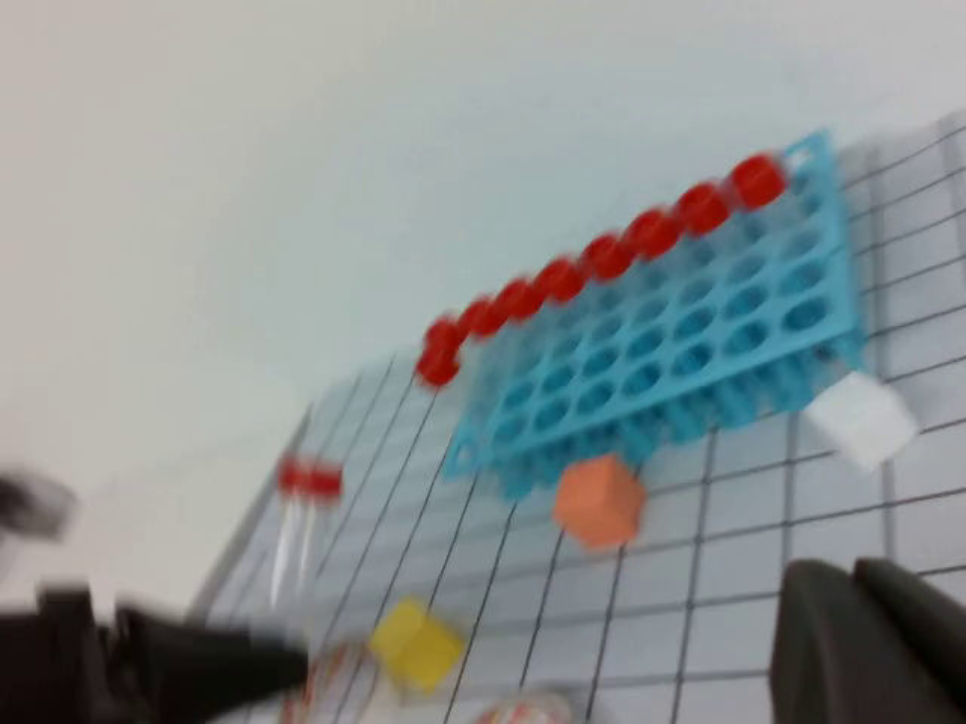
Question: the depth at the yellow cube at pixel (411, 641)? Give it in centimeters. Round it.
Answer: 49 cm

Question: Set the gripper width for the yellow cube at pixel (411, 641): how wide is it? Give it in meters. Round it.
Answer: 0.05 m

